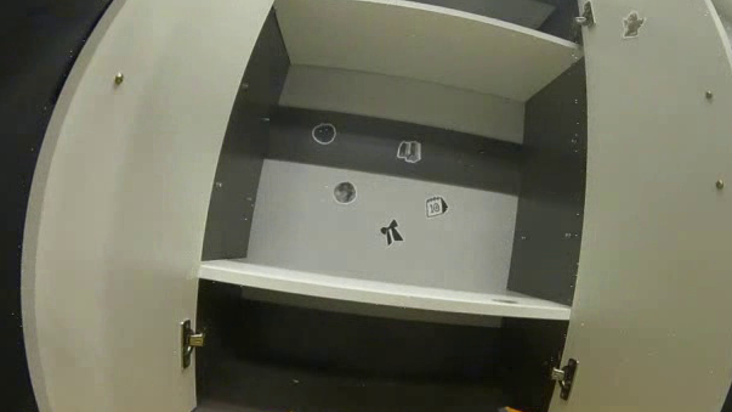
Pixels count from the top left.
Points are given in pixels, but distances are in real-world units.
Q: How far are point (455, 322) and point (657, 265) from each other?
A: 41.0 cm or so.
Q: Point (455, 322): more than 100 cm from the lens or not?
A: No.
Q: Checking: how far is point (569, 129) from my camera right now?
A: About 51.3 cm.
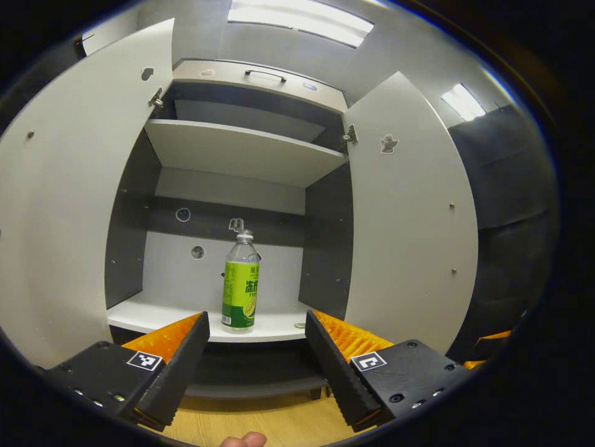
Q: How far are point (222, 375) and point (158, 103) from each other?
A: 72.6 cm or so.
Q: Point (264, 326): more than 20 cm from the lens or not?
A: Yes.
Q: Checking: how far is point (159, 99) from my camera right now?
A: About 26.0 cm.
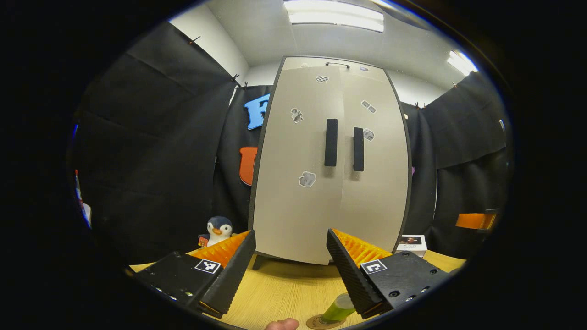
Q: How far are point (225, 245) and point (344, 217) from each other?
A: 36.8 cm or so.
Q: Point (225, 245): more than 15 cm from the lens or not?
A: No.
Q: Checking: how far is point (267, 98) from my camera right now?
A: About 102.7 cm.
